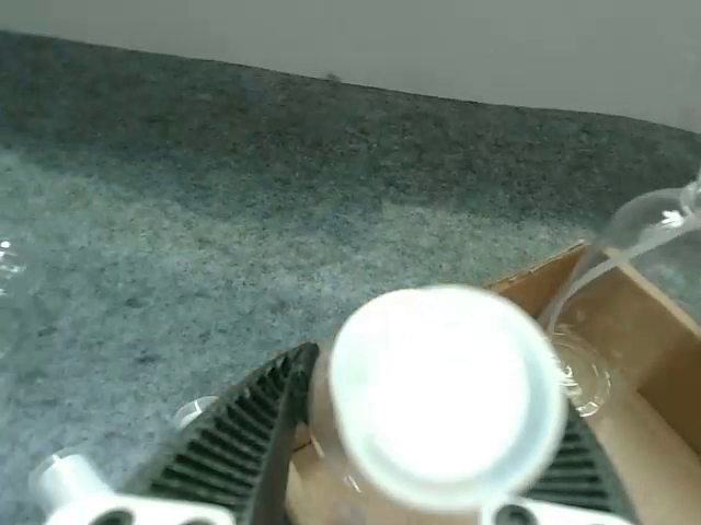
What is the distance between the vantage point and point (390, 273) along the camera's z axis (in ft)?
0.747

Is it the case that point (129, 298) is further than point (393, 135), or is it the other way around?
point (393, 135)

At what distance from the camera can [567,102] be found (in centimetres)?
32.1

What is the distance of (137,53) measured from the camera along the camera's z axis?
31.3 centimetres

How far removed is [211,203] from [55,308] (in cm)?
8.1

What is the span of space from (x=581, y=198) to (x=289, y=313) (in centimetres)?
17.5

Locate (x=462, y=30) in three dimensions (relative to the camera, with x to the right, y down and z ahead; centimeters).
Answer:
(5.8, -13.6, 29.0)

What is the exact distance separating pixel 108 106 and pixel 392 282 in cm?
19.1

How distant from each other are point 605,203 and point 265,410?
240mm

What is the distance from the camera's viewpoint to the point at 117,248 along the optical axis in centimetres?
21.9

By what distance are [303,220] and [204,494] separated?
17.2cm

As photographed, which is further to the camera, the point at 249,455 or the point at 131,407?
the point at 131,407

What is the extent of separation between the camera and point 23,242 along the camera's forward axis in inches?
8.47

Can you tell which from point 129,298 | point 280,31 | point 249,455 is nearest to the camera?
point 249,455

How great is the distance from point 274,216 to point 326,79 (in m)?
0.125

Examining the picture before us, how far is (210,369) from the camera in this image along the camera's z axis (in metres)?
0.189

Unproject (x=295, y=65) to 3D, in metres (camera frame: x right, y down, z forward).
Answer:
(-0.043, -0.126, 0.314)

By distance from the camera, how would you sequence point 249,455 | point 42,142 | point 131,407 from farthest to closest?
point 42,142
point 131,407
point 249,455

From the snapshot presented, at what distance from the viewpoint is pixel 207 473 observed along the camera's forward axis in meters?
0.084

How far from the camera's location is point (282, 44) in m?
0.304

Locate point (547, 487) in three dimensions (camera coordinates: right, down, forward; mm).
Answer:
(30, 37, 81)

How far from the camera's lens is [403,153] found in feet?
0.922

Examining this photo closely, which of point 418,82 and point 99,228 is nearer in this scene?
point 99,228
